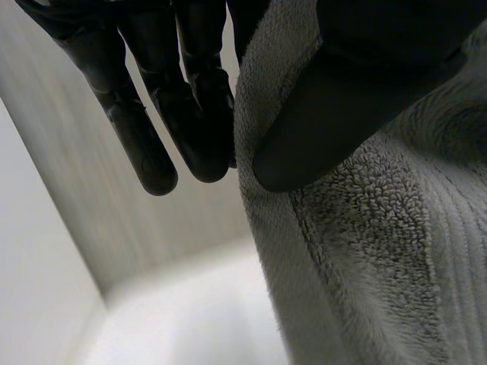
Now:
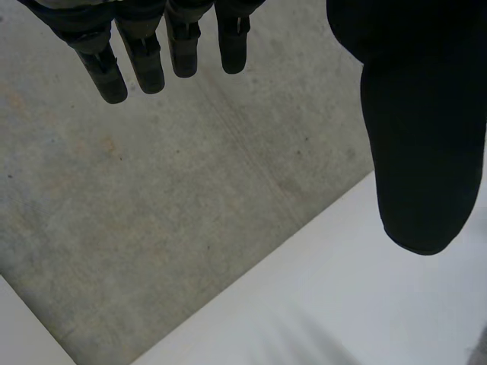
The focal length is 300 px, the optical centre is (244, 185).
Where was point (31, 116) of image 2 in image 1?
out of view
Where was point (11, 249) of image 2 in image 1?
[43, 120]
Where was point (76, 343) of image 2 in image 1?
[90, 244]
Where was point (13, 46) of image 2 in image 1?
out of view
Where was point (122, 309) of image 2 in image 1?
[147, 226]
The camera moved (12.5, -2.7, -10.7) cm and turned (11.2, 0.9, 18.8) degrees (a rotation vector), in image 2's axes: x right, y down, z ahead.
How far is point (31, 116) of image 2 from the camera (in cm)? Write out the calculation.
Match in image 1: out of view, so can't triangulate
Depth by eye: about 61.9 cm
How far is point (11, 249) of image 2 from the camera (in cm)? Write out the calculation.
Match in image 1: (43, 120)
Lens distortion: small
Corrected for the turn = (43, 120) rotated by (-11.2, -0.9, -18.8) degrees = (36, 247)
Parallax in x = 36 - 11 = 25 px
Pixels from centre = 36 - 244 = -208 px
Depth = (focal length * move right - pixels from centre * move ahead) / parallax = (300 * 12.5 - (-208) * (-10.7)) / 25 = (3750 - 2225.6) / 25 = 1524.4 / 25 = 61.0 cm
